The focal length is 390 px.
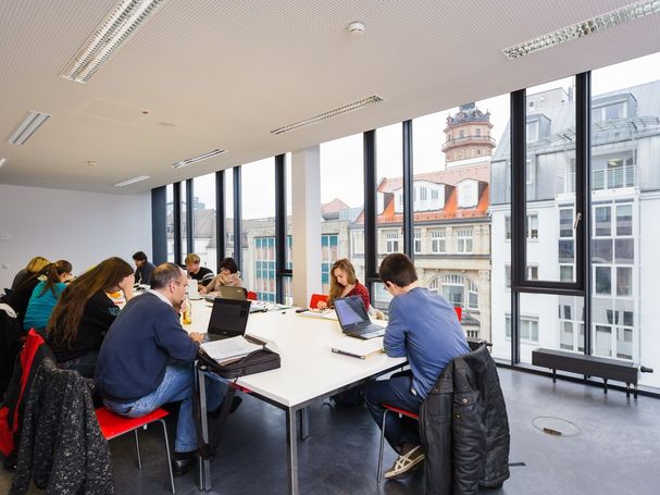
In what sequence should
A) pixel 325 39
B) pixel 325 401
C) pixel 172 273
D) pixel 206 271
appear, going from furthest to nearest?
1. pixel 206 271
2. pixel 325 401
3. pixel 325 39
4. pixel 172 273

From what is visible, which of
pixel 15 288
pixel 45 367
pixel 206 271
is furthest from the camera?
pixel 206 271

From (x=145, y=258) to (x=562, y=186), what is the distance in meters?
6.32

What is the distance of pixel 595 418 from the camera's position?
9.97 ft

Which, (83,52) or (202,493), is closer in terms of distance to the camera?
(202,493)

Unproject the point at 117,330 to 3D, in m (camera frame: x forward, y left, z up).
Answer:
(2.00, 1.11, -0.43)

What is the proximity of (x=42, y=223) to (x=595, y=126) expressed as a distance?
9.72 metres

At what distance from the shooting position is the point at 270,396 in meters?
1.76

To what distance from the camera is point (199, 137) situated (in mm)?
4920

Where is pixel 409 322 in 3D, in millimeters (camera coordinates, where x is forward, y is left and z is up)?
(2025, -409, -390)

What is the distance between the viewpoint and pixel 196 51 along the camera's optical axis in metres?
2.80

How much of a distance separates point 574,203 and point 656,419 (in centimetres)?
189

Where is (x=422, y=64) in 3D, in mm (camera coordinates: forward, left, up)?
(3122, -735, 1463)

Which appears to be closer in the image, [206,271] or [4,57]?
[4,57]

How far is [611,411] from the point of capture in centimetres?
314

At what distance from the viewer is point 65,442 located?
5.48 ft

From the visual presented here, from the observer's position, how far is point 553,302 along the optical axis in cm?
394

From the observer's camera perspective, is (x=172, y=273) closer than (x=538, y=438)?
Yes

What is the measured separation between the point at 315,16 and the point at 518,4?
1232 mm

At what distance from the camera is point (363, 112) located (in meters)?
4.21

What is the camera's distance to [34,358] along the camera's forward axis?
6.86 feet

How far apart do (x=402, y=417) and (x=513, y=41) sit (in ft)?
8.82

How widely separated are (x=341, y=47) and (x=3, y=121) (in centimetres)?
380
